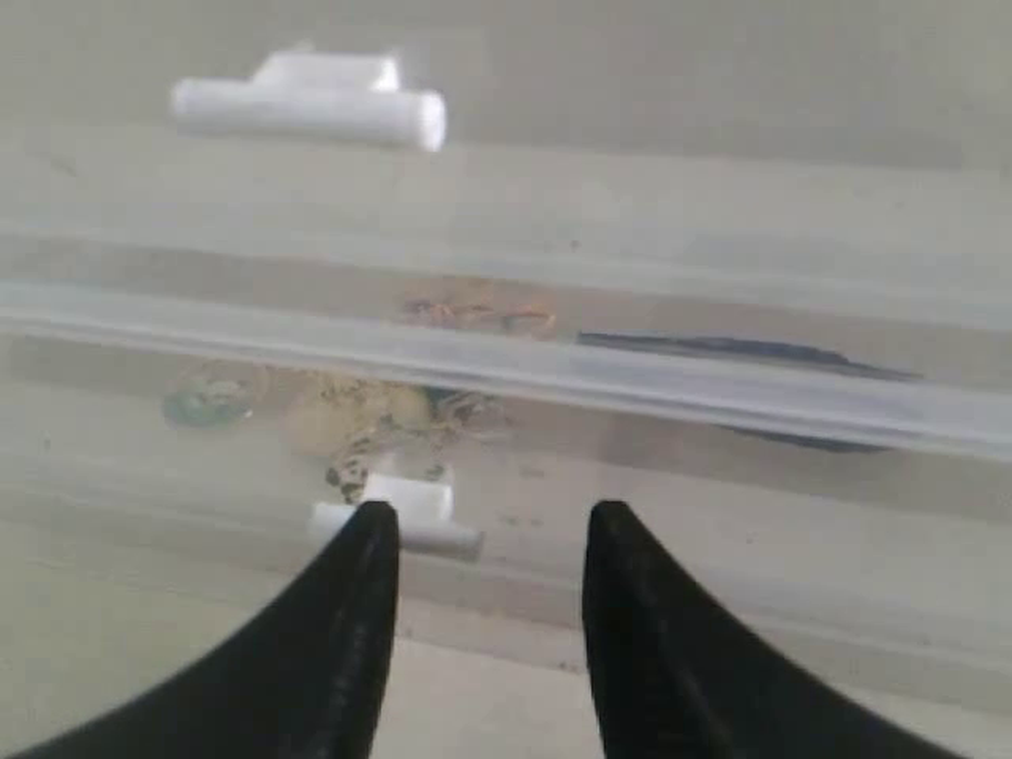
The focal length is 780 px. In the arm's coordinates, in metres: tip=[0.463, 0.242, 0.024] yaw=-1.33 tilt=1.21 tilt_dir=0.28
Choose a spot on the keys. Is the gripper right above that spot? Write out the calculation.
Keys: at (372, 418)
Spot straight below the gripper: (517, 674)
Error right in the picture ≈ -0.034 m
Error up in the picture ≈ 0.063 m
Picture right, in the arm's axes = (cos(yaw), sin(yaw)) = (cos(-1.33), sin(-1.33)) = (0.238, -0.971)
Picture up, in the arm's axes = (-sin(yaw), cos(yaw)) = (0.971, 0.238)
Move = error right × picture right + error up × picture up = -0.034 × (0.238, -0.971) + 0.063 × (0.971, 0.238) = (0.053, 0.048) m
Goal = tip + move = (0.463, 0.242) + (0.053, 0.048) = (0.516, 0.290) m
Length of the move = √(0.053² + 0.048²) = 0.072 m
Lined up (within 0.02 m)? 0.072 ≥ 0.02, so no
